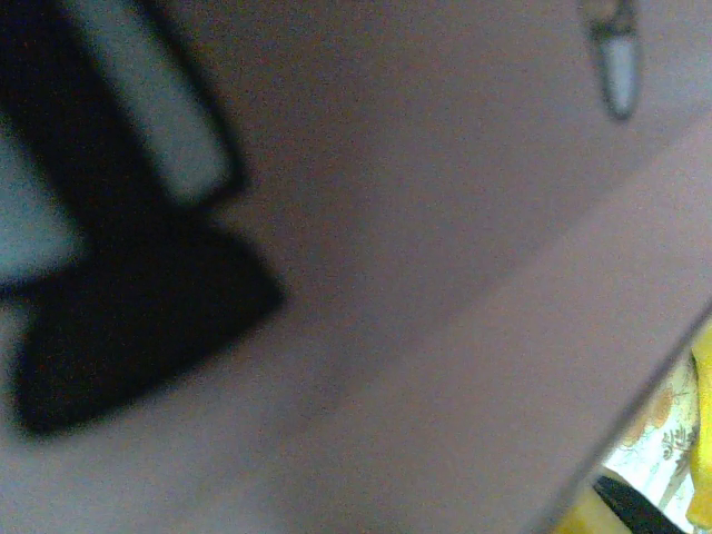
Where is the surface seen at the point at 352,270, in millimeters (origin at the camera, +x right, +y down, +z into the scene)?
(-2, 1, 117)

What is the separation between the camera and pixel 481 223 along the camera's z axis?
143 mm

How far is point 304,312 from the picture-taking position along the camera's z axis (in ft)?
0.362

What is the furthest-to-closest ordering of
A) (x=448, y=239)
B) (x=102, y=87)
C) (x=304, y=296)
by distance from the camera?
(x=448, y=239) > (x=304, y=296) > (x=102, y=87)

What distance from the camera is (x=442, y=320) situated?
13.6cm

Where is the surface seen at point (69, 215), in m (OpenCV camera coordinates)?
(-0.054, -0.010, 0.080)

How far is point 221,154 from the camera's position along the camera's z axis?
0.094 metres

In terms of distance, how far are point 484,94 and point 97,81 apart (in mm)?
107

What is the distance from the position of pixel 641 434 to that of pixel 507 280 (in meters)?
0.181

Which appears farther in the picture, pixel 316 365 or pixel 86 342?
pixel 316 365

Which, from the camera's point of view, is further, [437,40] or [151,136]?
[437,40]

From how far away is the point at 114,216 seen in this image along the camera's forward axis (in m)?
0.084

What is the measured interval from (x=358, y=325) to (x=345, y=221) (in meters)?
0.029

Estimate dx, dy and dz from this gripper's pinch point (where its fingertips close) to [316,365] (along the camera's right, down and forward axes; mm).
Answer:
(-13, -9, 20)

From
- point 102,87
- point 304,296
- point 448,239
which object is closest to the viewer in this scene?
point 102,87

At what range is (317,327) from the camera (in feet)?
0.371

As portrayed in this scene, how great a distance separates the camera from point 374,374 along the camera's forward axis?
0.409 feet

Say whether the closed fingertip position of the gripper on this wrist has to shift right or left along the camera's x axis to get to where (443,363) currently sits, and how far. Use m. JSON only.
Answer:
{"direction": "right", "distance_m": 0.024}

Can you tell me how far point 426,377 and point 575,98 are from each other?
4.79 inches

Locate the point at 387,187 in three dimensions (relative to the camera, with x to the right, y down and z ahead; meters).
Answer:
(0.008, -0.022, 0.120)

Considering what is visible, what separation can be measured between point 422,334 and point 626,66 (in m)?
0.152

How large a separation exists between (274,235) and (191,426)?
1.87 inches

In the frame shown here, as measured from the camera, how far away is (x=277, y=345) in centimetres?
10.7

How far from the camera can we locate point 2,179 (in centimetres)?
7.4

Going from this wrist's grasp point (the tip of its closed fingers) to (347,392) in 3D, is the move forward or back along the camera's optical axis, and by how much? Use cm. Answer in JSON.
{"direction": "forward", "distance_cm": 2.6}

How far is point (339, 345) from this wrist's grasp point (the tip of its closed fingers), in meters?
0.028
